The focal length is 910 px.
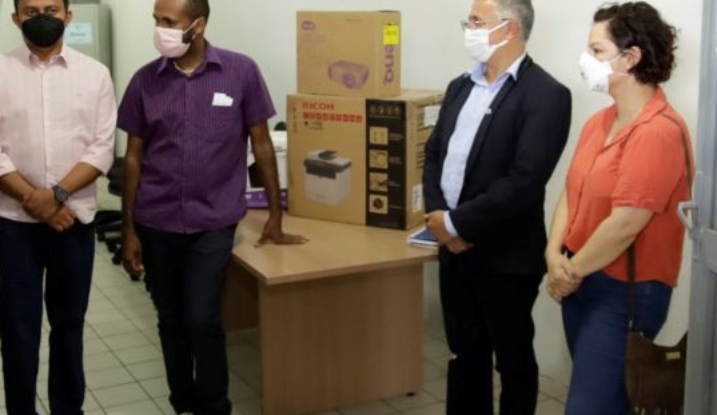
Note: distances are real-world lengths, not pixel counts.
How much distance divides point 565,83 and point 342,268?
1.20 metres

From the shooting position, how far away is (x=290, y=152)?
374 cm

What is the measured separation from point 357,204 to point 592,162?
4.56ft

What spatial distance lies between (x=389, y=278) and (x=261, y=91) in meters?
0.92

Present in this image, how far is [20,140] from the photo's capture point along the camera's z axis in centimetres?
290

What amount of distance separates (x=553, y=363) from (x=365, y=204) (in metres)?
1.06

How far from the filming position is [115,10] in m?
8.89

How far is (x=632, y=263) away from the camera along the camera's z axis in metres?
2.25

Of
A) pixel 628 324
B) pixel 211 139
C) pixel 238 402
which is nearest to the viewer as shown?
pixel 628 324

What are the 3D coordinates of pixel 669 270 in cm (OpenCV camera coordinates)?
(77, 15, 227)

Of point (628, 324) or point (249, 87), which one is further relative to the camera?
point (249, 87)

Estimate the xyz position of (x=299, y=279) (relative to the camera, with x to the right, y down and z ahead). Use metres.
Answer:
(-0.19, 0.24, 3.02)

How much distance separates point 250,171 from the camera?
4105mm

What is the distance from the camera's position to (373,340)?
11.7 feet

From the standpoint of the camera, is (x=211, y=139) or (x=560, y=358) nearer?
(x=211, y=139)

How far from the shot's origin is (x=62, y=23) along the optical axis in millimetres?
2917

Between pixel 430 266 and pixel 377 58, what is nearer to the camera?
pixel 377 58

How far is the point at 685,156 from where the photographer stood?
2.24m

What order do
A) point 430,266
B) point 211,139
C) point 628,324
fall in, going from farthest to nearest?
point 430,266, point 211,139, point 628,324

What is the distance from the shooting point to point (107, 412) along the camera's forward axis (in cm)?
355

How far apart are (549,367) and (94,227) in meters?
1.95

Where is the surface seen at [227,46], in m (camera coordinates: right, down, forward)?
(-0.95, -1.17, 6.62)

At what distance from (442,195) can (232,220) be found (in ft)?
2.40
